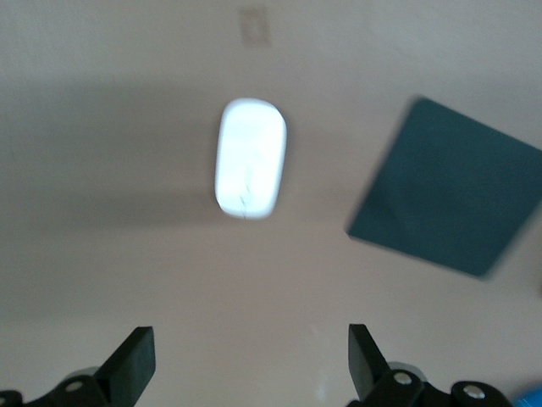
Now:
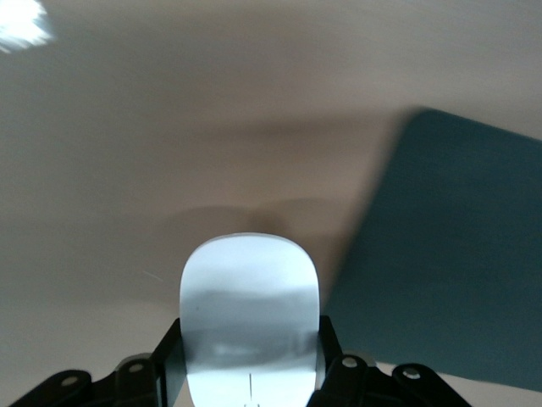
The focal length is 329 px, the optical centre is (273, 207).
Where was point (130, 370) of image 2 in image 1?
on the gripper
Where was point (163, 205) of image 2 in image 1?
[289, 136]
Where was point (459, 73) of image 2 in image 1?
[437, 83]
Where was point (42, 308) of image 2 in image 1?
[196, 199]
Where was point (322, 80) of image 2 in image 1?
[379, 79]
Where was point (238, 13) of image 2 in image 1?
[349, 46]
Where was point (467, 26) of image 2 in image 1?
[441, 64]
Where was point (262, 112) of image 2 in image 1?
[350, 91]
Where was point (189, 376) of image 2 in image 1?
moved
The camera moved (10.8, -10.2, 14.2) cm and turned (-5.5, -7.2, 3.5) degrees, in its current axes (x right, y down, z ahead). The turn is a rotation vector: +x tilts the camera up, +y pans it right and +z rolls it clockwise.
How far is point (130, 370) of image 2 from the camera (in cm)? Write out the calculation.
Match in image 1: it moves with the camera, so can't triangulate
Estimated depth ≈ 11.1 cm
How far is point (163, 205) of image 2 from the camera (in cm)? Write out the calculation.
Match in image 1: (289, 136)
Lens distortion: small
Corrected for the turn = (289, 136) rotated by (5.5, 7.2, -3.5) degrees = (326, 99)
Disparity in x = 326 - 163 = 163 px
Pixels from centre = 326 - 273 = 53 px
Depth = (focal length × move right - pixels from centre × move ahead) / disparity = (329 × 10.8 - 53 × 14.2) / 163 = (3553.2 - 752.6) / 163 = 2800.6 / 163 = 17.2 cm
